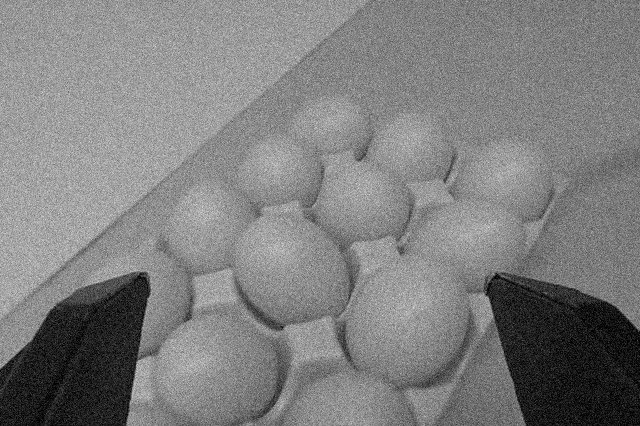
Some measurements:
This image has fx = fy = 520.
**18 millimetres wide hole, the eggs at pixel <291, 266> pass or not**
No

